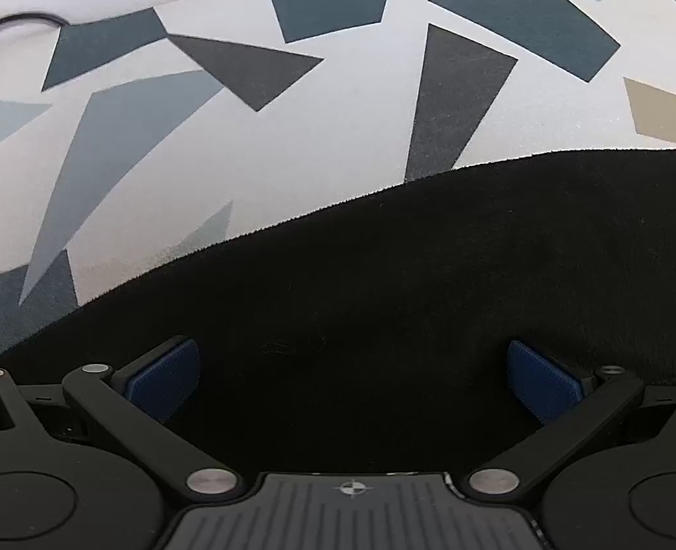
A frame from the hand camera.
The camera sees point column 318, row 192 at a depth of 20.2 centimeters.
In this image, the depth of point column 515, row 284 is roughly 14.2 centimeters.
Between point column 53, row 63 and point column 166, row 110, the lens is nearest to point column 166, row 110.
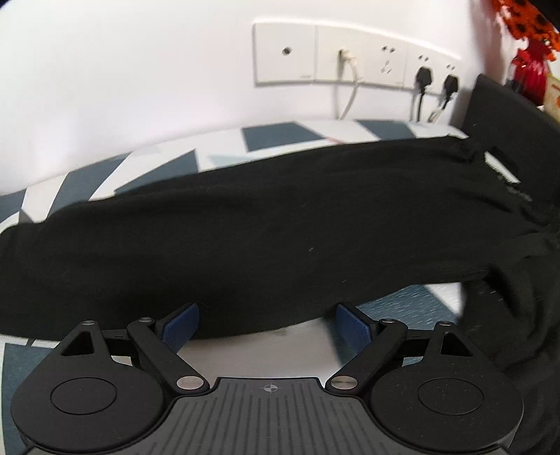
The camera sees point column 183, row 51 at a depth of 24.5 centimeters.
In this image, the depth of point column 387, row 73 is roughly 32.7 centimeters.
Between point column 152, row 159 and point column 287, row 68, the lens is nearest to point column 152, row 159.
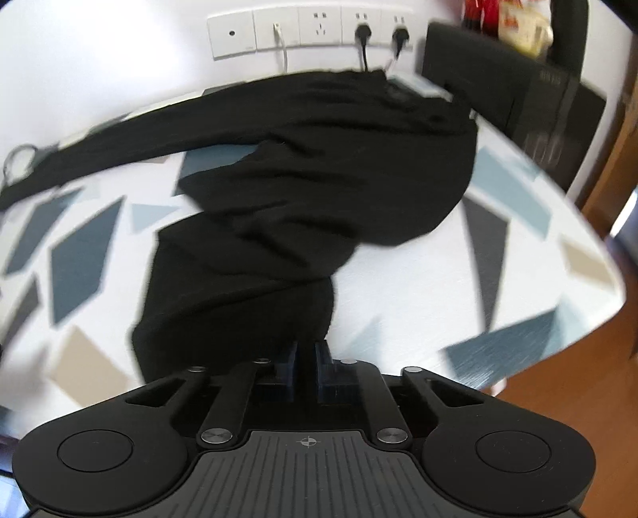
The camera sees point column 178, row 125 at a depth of 36.4 centimeters.
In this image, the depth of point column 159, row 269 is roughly 21.1 centimeters.
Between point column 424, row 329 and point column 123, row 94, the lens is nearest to point column 424, row 329.
